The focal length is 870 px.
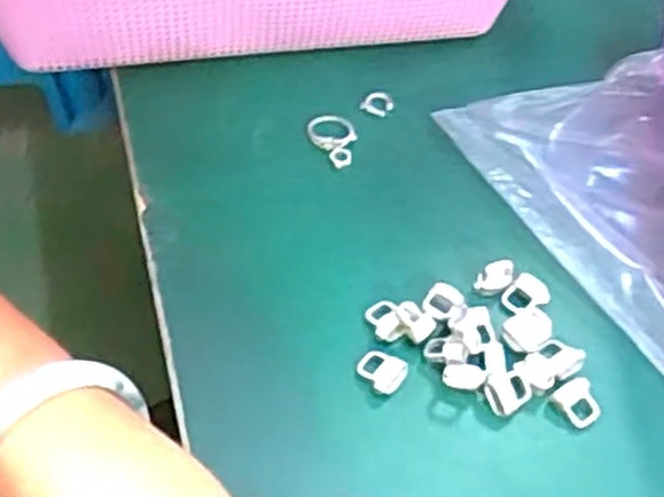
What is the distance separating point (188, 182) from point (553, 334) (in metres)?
0.17

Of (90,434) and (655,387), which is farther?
(655,387)

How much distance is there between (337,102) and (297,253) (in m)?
0.10

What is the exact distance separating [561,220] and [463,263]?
4.8 cm

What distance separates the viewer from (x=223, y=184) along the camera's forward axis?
1.285 feet

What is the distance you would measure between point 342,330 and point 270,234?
56 mm

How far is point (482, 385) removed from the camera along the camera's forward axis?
1.084 feet

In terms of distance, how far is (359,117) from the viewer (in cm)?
42.7

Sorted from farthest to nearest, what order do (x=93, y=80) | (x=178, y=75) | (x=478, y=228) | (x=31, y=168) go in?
(x=31, y=168), (x=93, y=80), (x=178, y=75), (x=478, y=228)

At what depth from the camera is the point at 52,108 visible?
4.454ft

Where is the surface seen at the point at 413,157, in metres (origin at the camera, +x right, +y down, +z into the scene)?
(0.038, -0.043, 0.411)

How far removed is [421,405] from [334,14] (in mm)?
196

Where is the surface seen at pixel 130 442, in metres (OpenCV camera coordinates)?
(-0.057, 0.055, 0.246)

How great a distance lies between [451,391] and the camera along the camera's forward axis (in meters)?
0.33

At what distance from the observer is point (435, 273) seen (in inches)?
14.47

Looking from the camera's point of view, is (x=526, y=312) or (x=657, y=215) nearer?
(x=526, y=312)

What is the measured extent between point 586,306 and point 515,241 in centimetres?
4.1

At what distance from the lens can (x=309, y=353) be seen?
1.126 ft

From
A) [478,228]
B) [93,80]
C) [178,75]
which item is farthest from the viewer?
[93,80]

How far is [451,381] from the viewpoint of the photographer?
0.33 m

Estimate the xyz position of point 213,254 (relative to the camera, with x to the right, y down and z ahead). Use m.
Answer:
(-0.050, 0.003, 0.368)

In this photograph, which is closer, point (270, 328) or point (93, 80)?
point (270, 328)

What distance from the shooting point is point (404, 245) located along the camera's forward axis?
378 mm
